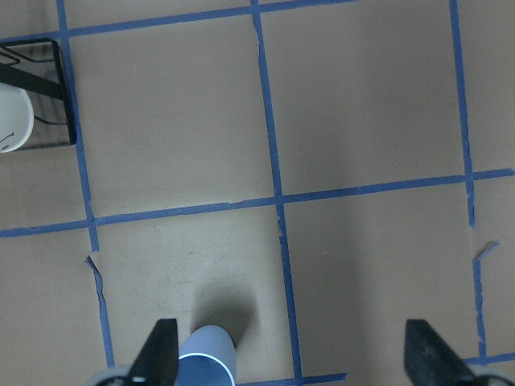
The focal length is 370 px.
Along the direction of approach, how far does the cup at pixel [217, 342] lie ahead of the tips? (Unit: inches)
Roughly 9.9 in.
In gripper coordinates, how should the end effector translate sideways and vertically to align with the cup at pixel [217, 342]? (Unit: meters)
The gripper should go 0.062 m to the left and 0.141 m down.
